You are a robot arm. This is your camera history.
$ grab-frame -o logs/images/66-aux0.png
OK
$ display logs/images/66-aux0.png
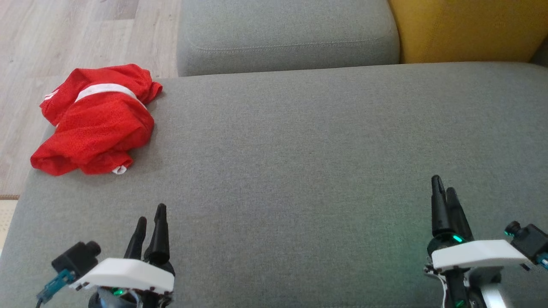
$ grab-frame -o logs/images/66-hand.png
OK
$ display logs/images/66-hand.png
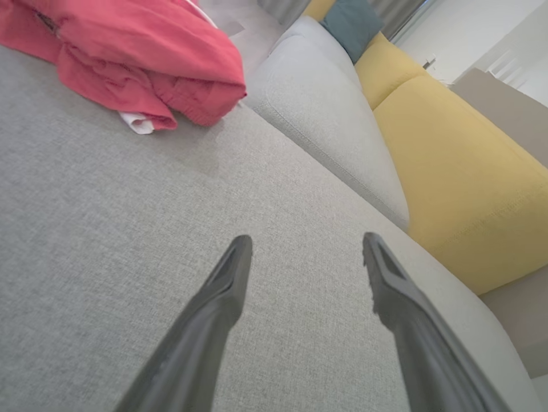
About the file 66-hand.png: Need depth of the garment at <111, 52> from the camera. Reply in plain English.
0.219 meters, roughly.
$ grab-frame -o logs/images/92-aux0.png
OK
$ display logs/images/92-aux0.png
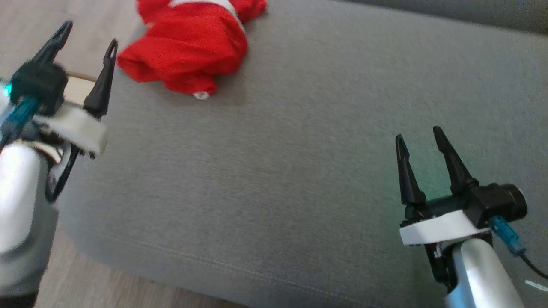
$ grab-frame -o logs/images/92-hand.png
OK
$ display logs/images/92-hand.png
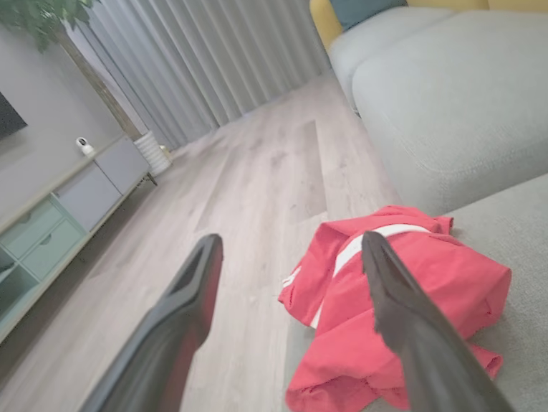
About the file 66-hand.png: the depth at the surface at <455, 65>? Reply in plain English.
The camera is 1.723 meters from the surface at <455, 65>.
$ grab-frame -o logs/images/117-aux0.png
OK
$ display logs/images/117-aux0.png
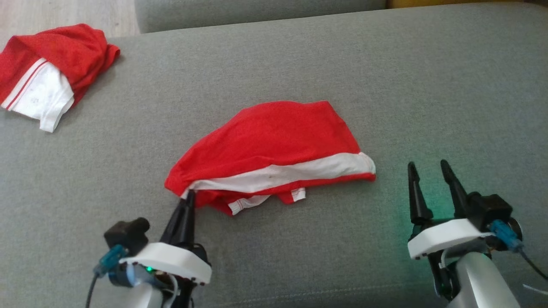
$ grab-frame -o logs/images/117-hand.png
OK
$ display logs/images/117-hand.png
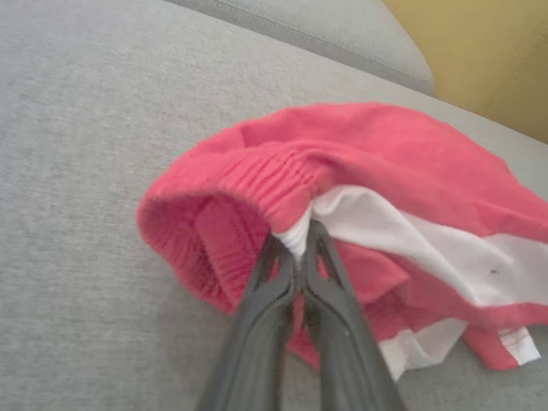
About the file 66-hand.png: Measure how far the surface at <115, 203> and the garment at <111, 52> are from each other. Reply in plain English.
Estimated: 0.115 meters.
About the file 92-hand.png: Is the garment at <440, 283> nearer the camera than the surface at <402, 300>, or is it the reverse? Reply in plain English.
The surface at <402, 300> is nearer.
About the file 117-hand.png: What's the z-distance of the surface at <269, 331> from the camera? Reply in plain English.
Roughly 0.071 meters from the viewpoint.
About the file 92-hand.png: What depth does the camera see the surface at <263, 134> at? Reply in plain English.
About 2.723 meters.
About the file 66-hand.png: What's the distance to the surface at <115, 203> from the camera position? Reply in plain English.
I'd estimate 0.198 meters.
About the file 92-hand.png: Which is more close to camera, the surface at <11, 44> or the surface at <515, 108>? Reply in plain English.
The surface at <515, 108>, by the look of it.
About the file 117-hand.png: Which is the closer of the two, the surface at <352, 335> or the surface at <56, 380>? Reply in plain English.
I'd say the surface at <352, 335>.
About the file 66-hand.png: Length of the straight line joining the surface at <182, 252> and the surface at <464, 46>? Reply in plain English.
Approximately 2.341 meters.
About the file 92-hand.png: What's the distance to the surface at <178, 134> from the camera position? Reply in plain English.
The depth is 3.966 meters.
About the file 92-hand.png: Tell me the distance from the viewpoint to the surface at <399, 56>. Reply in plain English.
It's 1.218 meters away.
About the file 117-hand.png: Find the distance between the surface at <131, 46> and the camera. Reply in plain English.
Close to 0.250 meters.
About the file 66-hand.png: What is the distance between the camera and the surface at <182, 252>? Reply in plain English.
0.204 meters.
